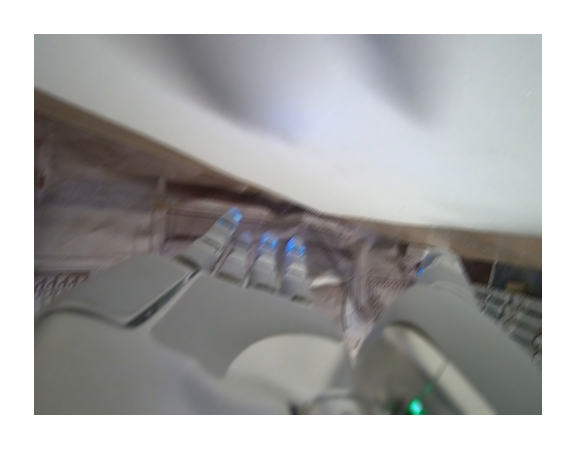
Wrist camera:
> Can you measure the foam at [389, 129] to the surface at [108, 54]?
0.204 metres
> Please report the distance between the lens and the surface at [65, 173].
0.423 metres
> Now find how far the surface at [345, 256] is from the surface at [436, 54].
0.684 metres
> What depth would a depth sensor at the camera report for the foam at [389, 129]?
0.173 metres
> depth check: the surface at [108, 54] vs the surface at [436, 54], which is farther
the surface at [108, 54]
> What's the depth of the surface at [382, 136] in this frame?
0.183 metres
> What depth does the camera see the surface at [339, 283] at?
0.734 metres
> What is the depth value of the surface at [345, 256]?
0.760 metres
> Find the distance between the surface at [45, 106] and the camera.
0.398 metres
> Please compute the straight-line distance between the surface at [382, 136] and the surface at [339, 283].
0.605 metres
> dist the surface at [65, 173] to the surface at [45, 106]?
0.103 metres
